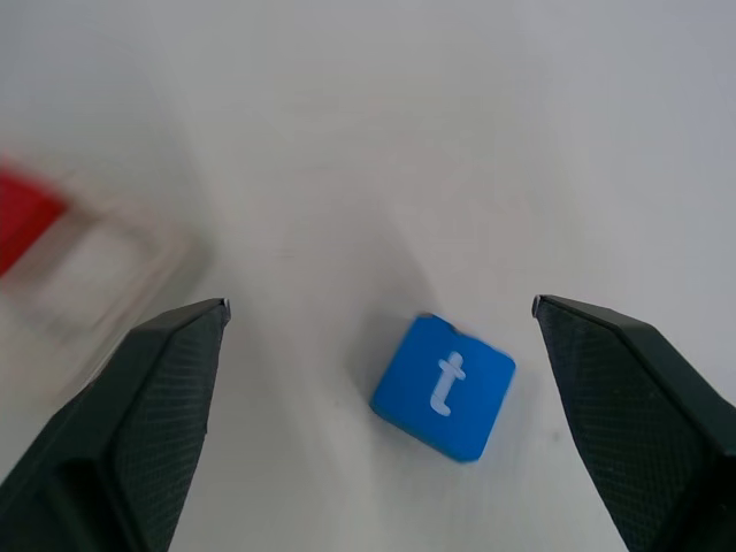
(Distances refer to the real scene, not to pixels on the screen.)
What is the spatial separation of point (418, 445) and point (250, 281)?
0.225 feet

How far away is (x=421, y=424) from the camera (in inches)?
4.65

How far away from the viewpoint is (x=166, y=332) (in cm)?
7.5

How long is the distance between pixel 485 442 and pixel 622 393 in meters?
0.053

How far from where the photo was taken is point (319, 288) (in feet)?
0.464

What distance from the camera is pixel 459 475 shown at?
121mm

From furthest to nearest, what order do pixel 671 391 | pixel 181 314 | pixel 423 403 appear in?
pixel 423 403 → pixel 181 314 → pixel 671 391

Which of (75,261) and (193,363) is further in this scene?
(75,261)

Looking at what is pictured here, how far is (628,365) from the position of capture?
0.070 m

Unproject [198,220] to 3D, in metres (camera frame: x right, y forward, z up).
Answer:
(-0.053, 0.147, 0.018)

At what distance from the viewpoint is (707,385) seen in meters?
0.064

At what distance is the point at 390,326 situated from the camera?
0.138m

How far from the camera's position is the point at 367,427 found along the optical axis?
0.126 m

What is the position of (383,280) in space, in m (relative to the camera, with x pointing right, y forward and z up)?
(0.007, 0.144, -0.001)

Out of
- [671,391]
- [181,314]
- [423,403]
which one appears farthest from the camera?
[423,403]

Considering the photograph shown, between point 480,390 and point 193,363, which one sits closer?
point 193,363

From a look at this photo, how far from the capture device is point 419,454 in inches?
4.86

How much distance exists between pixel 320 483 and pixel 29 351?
0.088m

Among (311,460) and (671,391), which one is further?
(311,460)

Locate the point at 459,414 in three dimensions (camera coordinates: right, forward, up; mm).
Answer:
(26, 119, -36)

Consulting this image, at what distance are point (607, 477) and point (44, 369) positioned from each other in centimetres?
13.5

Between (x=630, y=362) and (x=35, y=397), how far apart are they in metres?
0.138

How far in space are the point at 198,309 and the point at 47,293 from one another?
0.236ft
